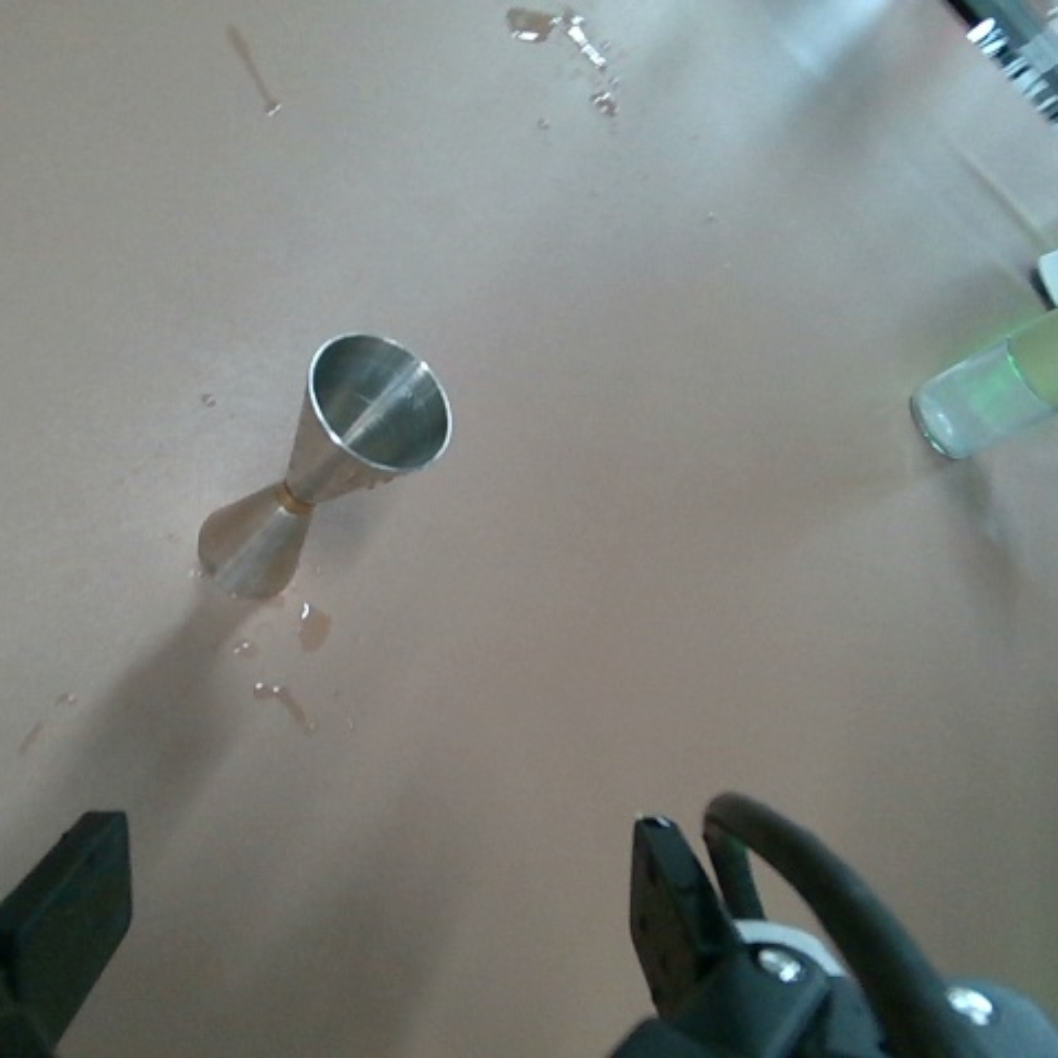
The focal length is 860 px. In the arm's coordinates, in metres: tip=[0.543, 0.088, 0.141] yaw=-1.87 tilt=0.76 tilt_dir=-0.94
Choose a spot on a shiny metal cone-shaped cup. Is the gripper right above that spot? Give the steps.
Shiny metal cone-shaped cup: at (375, 417)
Where the gripper would land: (184, 921)
Gap right in the picture: about 0.018 m
Gap up in the picture: about 0.141 m
Picture right, in the arm's axes = (cos(yaw), sin(yaw)) = (cos(-1.87), sin(-1.87)) = (-0.295, -0.956)
Picture up, in the arm's axes = (-sin(yaw), cos(yaw)) = (0.956, -0.295)
Move = gap right * picture right + gap up * picture up = 0.018 * (-0.295, -0.956) + 0.141 * (0.956, -0.295) = (0.129, -0.059) m
New position = tip + move = (0.543, 0.088) + (0.129, -0.059) = (0.672, 0.029) m
Length of the move = sqrt(0.129^2 + (-0.059)^2) = 0.142 m
Lined up (within 0.02 m)? 0.142 >= 0.02, so no
